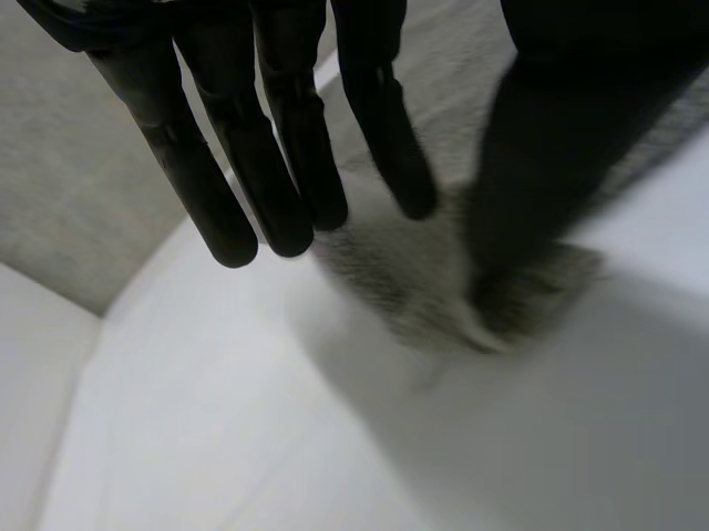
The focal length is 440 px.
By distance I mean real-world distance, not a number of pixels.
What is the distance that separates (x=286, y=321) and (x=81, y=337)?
429mm

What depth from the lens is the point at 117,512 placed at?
0.233 metres

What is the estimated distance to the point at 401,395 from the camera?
153 millimetres

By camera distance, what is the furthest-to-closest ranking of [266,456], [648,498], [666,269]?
[266,456] → [666,269] → [648,498]

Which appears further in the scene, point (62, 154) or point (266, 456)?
point (62, 154)

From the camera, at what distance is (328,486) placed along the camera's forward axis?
0.149m

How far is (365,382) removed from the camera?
0.169 metres

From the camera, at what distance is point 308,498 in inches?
5.97

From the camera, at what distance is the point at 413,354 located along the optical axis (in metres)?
0.161

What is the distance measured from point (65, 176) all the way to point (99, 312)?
0.643 feet

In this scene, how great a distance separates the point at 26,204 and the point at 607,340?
0.671 m

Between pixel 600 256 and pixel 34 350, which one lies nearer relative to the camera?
pixel 600 256

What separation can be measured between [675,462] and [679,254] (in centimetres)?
6.0

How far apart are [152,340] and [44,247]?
329 millimetres

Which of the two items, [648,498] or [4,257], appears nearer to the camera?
[648,498]

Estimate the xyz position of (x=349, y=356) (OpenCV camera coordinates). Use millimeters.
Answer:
(-3, 37, 184)

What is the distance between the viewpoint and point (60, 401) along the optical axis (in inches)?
16.39

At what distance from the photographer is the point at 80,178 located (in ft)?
1.884

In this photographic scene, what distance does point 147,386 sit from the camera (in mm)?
317

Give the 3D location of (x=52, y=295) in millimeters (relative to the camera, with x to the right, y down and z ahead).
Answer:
(-405, 36, 576)

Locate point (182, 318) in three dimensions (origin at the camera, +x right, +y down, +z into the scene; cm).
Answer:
(-14.3, 4.0, 35.7)

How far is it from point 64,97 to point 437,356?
0.605 meters

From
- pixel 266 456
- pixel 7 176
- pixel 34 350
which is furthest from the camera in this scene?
pixel 7 176
